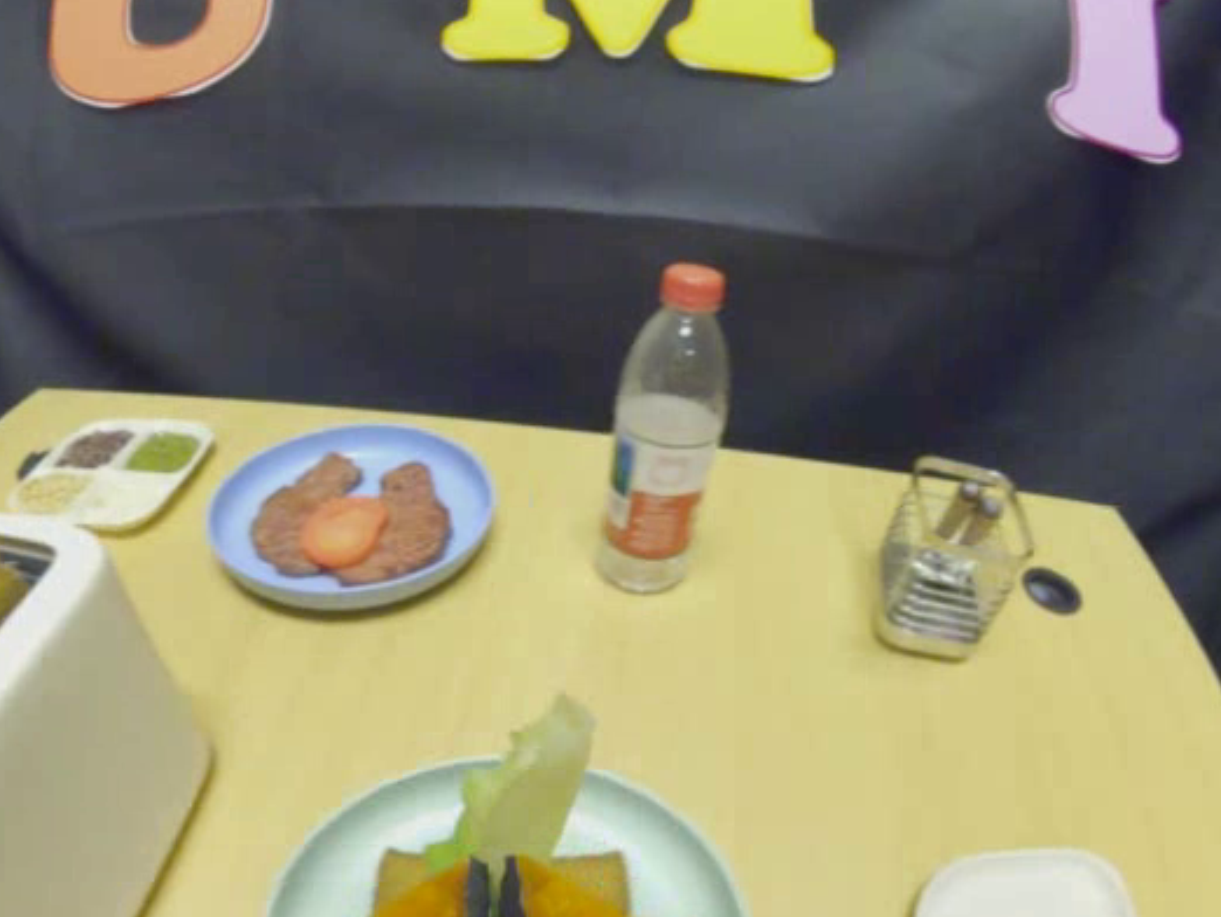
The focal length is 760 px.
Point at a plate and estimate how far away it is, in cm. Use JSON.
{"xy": [382, 447], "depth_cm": 60.0}
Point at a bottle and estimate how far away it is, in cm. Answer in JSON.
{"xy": [672, 389], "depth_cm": 39.8}
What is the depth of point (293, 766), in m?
0.367
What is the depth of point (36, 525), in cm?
27.3
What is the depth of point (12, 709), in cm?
21.1
